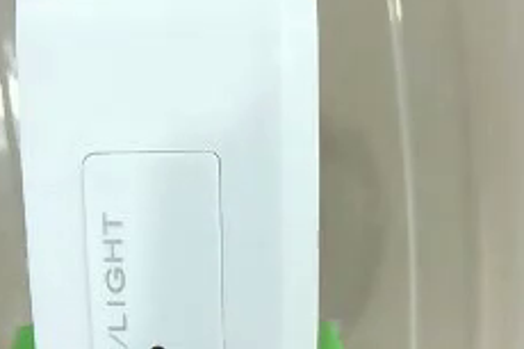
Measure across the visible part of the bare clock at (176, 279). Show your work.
True span ≈ 4.2 cm
Edges: (28, 279), (317, 279)
Span in pixels = 317 − 28 = 289 px
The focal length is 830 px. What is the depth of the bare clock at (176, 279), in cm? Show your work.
Distance = focal length × true span / span in pixels = 830 × 4.2 / 289 = 12.1 cm
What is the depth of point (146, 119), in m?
0.115
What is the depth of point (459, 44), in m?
0.236
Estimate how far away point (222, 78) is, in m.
0.114
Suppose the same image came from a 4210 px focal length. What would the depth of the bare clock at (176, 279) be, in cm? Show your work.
Distance = focal length × true span / span in pixels = 4210 × 4.2 / 289 = 61.2 cm
